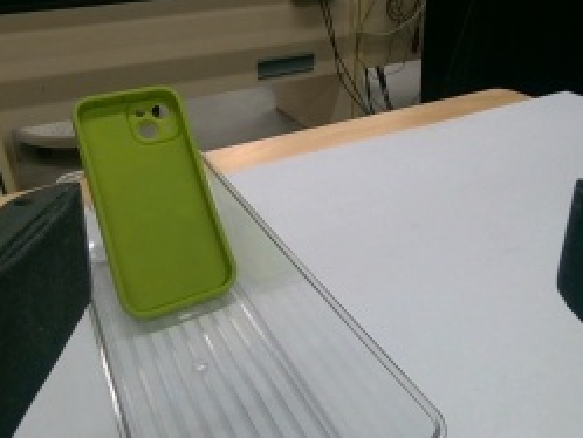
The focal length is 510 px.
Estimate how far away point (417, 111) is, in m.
0.686
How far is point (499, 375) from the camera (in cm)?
27.6
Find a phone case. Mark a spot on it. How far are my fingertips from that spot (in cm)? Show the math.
Where the fingertips would meet: at (314, 199), depth ~ 11.2 cm
Phone case: at (172, 265), depth ~ 32.6 cm
Forward = object depth - fingertip depth = 32.6 - 11.2 = 21.4 cm
Right of the fingertips ~ -7.1 cm
Down from the fingertips ~ 5.5 cm
Total distance = sqrt(forward**2 + right**2 + down**2) = sqrt(21.4**2 + (-7.1)**2 + 5.5**2) = 23.2 cm
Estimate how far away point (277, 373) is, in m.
0.279
